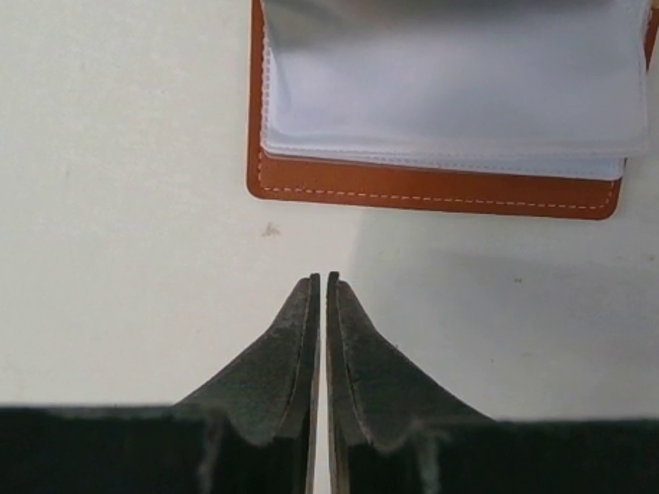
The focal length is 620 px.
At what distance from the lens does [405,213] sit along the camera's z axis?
178 millimetres

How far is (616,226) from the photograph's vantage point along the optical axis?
0.597 feet

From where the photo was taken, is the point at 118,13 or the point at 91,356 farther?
the point at 91,356

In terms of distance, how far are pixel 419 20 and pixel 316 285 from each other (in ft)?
0.23

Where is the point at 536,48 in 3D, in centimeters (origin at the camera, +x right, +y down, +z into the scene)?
(5.1, -4.9, 15.1)

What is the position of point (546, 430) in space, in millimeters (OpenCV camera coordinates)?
(11, 10, 33)

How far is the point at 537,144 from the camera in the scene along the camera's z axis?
159 millimetres

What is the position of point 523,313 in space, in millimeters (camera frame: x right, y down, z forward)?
(60, 20, 193)

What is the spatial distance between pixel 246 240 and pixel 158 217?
2.6 cm

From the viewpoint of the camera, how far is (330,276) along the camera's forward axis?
0.15 metres

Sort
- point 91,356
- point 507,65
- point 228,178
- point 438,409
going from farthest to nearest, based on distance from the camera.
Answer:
1. point 91,356
2. point 228,178
3. point 507,65
4. point 438,409

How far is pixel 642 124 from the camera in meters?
0.16

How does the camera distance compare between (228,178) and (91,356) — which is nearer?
(228,178)

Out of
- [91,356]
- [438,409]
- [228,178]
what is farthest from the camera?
[91,356]

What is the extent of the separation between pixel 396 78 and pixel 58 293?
11.8 cm

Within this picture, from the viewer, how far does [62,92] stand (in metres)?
0.16

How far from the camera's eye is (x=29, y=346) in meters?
0.19

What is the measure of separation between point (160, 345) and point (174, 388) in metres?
0.02

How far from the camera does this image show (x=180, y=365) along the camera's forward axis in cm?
19.6

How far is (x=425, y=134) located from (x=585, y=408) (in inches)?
4.49

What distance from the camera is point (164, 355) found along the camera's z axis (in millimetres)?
195

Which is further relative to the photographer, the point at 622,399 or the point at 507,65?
the point at 622,399
